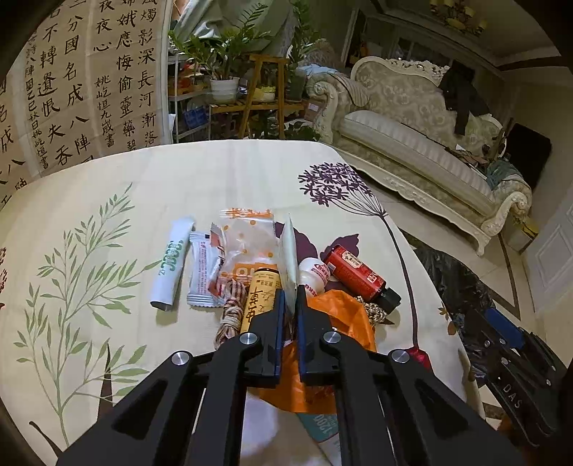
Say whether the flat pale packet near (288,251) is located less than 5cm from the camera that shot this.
no
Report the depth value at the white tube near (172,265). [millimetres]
I'd estimate 156mm.
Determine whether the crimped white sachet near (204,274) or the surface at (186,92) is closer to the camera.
The crimped white sachet near (204,274) is nearer.
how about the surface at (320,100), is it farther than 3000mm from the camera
no
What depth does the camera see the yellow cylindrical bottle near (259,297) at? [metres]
0.136m.
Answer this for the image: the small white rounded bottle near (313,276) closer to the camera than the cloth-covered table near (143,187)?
yes
